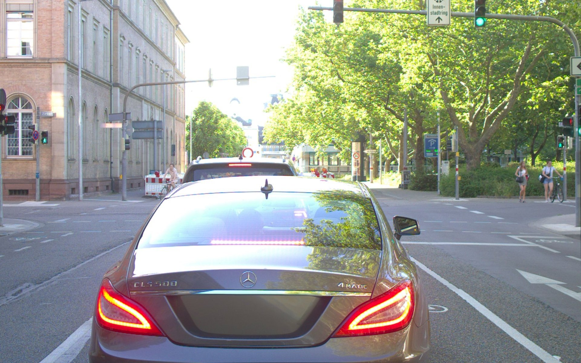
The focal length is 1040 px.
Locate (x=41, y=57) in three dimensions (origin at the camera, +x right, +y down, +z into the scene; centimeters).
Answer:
(-1061, -511, 4443)

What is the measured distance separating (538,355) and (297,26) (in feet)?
208

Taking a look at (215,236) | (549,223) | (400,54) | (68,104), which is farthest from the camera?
(400,54)

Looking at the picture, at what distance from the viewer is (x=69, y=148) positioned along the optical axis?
1746 inches

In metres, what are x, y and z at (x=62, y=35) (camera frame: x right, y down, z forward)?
(-9.67, -6.05, 44.26)

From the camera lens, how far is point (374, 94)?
2717 inches

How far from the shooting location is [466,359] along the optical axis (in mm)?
8274

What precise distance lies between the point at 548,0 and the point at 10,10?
77.3 feet

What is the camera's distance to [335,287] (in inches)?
200

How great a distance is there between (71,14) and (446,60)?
61.0 ft

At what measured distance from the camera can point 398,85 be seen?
6616cm

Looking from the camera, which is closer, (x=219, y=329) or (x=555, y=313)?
(x=219, y=329)

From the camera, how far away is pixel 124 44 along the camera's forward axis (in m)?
56.7

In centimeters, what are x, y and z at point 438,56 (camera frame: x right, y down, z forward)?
(735, -590, 5082)

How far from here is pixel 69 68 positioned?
145 feet

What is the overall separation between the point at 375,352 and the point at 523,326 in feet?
18.0

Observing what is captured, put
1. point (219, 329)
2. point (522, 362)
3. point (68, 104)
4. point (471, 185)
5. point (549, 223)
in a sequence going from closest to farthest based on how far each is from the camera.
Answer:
point (219, 329), point (522, 362), point (549, 223), point (68, 104), point (471, 185)

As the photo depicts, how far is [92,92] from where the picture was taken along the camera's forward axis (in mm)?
48682

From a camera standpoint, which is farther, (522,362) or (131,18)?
(131,18)

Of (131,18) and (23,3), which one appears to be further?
(131,18)

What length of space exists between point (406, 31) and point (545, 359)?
42.4m

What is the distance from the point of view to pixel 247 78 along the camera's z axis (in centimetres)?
4800

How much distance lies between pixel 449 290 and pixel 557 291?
4.65 feet
